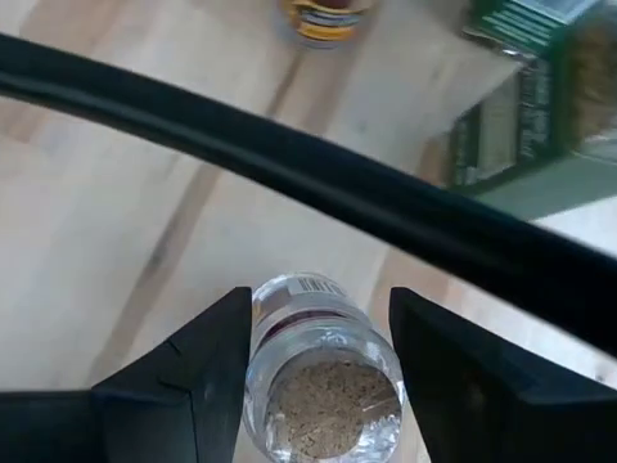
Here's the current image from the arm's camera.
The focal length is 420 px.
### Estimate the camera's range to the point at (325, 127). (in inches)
7.3 in

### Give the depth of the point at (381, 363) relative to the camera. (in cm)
9.4 cm

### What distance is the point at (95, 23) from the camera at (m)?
0.171 m

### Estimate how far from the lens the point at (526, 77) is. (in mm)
143 mm

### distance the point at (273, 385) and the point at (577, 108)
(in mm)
111 mm

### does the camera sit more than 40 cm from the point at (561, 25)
No

